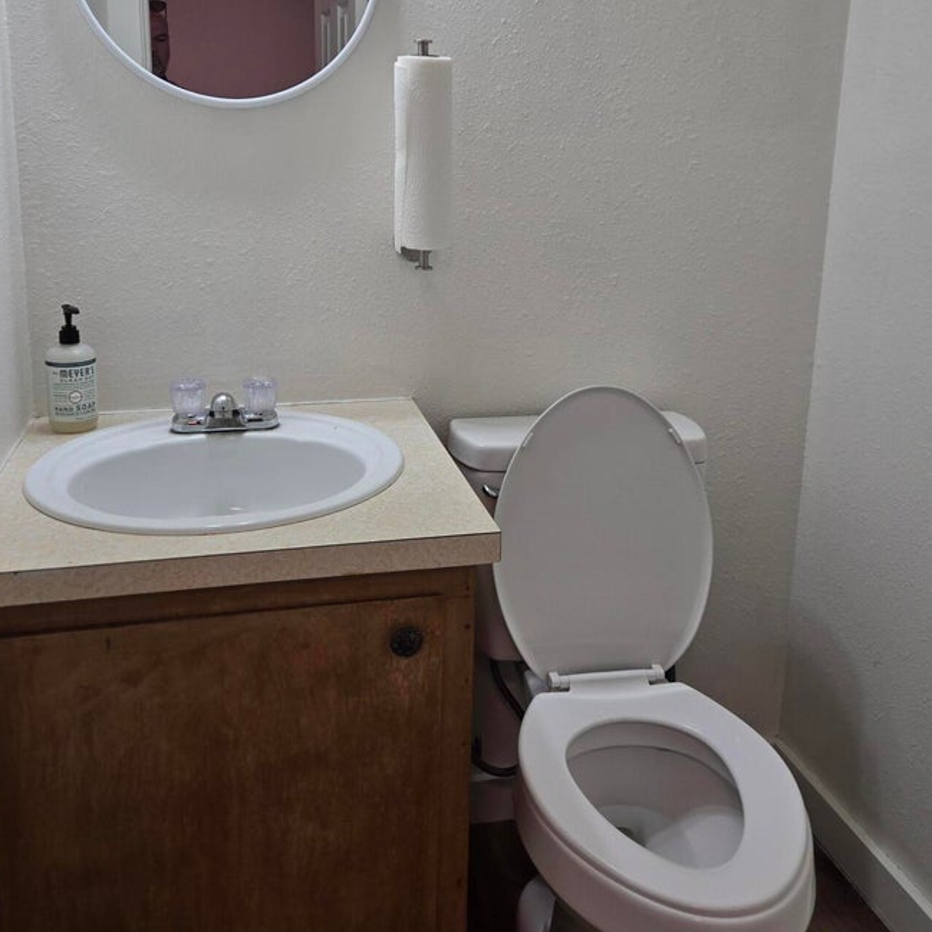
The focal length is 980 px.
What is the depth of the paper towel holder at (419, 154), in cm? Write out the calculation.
Endpoints: (423, 38), (422, 271)
Actual size ≈ 35.8 cm
Apparent size = √((423 - 422)² + (271 - 38)²) = 233 px
Distance from the camera = focal length × actual size / apparent size = 980 × 35.8 / 233 = 150.6 cm
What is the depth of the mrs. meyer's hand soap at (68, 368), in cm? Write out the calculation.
Endpoints: (67, 304), (74, 433)
Actual size ≈ 19.0 cm
Apparent size = √((74 - 67)² + (433 - 304)²) = 129 px
Distance from the camera = focal length × actual size / apparent size = 980 × 19.0 / 129 = 144.3 cm
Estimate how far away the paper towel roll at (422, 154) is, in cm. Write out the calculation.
Endpoints: (422, 55), (422, 253)
Actual size ≈ 30.1 cm
Apparent size = 253 - 55 = 198 px
Distance from the camera = focal length × actual size / apparent size = 980 × 30.1 / 198 = 149.0 cm
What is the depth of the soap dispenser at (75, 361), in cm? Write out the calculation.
Endpoints: (67, 304), (74, 433)
Actual size ≈ 19.0 cm
Apparent size = √((74 - 67)² + (433 - 304)²) = 129 px
Distance from the camera = focal length × actual size / apparent size = 980 × 19.0 / 129 = 144.3 cm
